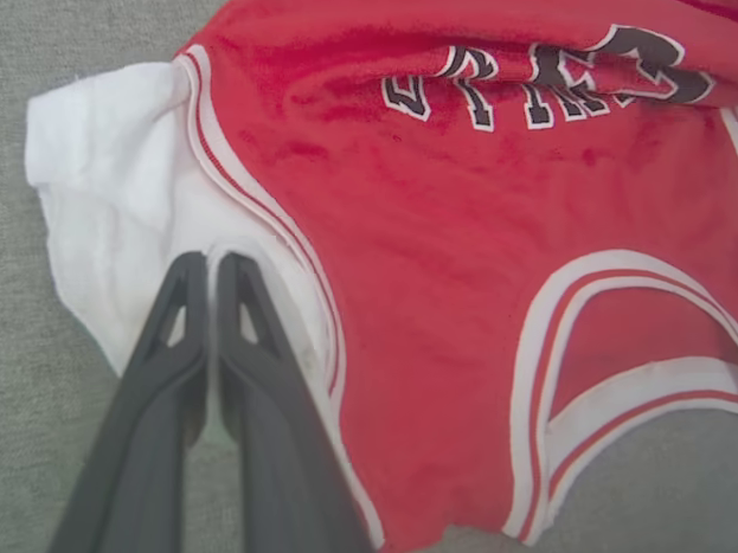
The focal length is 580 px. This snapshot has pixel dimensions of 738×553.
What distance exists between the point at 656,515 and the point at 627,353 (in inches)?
2.45

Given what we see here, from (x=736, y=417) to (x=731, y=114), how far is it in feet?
0.511

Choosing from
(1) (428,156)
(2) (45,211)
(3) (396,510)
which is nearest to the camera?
(2) (45,211)

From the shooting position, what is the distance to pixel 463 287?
0.224 meters

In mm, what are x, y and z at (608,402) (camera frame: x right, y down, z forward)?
(88, 46, 245)

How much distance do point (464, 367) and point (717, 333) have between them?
135 millimetres

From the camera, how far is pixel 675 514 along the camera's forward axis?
10.20 inches

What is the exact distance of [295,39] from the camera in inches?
8.18

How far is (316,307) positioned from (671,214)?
186 millimetres

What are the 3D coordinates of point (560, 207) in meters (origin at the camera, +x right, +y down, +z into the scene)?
(0.078, -0.029, 0.261)

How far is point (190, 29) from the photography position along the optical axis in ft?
0.677

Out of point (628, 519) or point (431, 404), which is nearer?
point (431, 404)

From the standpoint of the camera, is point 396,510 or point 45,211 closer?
point 45,211

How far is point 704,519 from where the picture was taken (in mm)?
268

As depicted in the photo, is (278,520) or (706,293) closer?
(278,520)

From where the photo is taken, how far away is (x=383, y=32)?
0.223 metres

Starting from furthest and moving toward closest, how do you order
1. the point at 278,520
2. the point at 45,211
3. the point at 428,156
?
the point at 428,156 → the point at 45,211 → the point at 278,520

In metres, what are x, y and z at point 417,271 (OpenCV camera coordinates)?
(0.016, -0.002, 0.217)

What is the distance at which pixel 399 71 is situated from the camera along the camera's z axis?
0.231 m

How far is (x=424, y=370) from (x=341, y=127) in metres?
0.093

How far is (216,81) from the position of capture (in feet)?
0.629

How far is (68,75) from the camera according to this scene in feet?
0.574
